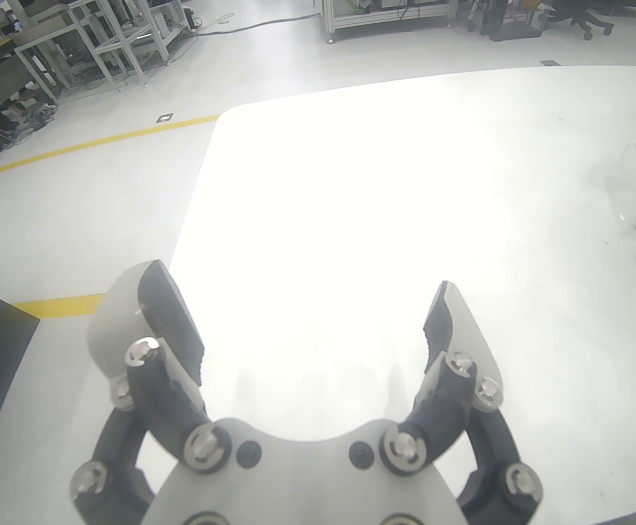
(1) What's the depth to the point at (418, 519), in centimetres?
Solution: 4.7
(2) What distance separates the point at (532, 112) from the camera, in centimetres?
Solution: 38.2
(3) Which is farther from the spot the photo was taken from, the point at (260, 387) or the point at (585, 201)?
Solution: point at (585, 201)
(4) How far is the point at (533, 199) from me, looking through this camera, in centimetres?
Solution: 28.2
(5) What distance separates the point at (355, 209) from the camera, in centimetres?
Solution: 29.9
